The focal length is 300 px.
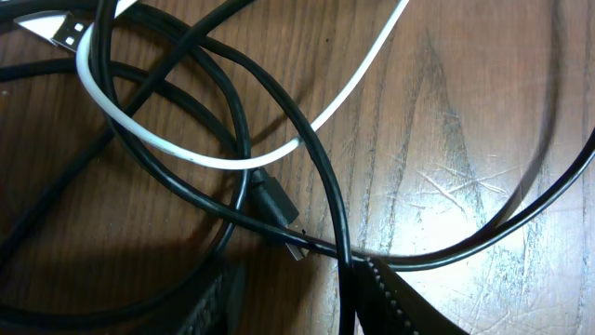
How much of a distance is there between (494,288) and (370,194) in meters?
0.065

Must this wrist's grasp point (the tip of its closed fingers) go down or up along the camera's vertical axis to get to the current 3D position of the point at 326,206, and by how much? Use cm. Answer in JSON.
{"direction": "up", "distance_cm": 1.9}

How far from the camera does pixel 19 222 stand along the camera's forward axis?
10.5cm

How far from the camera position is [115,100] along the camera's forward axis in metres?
0.094

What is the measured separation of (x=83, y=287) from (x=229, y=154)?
0.228ft

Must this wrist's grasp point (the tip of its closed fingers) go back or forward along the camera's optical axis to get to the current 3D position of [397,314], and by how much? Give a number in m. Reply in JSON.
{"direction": "back", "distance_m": 0.031}

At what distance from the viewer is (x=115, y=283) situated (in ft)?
0.352

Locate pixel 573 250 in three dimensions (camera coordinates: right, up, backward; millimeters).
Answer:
(118, -36, -130)

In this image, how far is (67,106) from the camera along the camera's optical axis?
0.113m

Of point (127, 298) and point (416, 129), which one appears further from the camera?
point (416, 129)

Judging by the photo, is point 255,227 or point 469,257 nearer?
point 255,227

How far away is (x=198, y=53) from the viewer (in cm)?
11.6

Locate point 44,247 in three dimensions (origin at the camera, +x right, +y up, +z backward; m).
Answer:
(-0.091, -0.028, -0.106)

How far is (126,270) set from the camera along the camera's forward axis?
0.108 metres

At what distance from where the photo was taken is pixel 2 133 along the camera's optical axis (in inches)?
4.28

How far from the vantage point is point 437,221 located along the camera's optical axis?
124 mm

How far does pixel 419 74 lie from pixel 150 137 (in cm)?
11.1

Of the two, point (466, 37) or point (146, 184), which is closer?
point (146, 184)

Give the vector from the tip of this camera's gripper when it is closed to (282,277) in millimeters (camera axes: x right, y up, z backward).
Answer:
(-6, -8, -19)

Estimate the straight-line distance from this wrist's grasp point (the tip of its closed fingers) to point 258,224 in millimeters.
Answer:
21

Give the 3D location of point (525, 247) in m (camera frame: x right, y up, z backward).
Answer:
(0.096, -0.034, -0.127)

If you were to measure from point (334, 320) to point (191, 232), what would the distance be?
64 millimetres

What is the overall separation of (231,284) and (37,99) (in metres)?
0.103

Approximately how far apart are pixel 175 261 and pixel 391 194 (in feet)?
0.288

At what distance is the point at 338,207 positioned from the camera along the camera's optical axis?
103 mm
